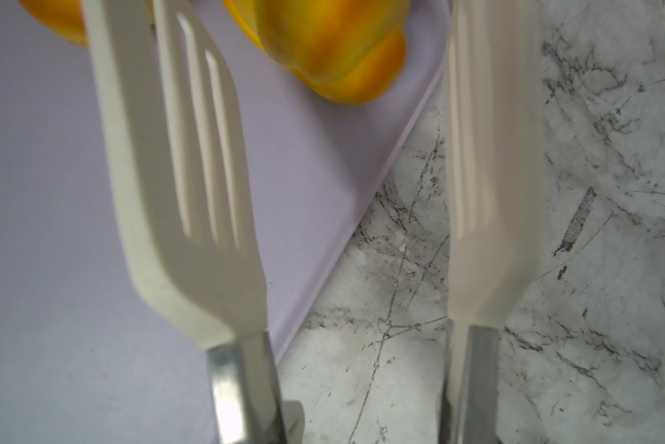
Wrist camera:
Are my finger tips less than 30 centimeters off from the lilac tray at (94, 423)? Yes.
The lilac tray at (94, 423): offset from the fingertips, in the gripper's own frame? Left: 12.5 centimeters, down: 3.6 centimeters, forward: 1.9 centimeters.
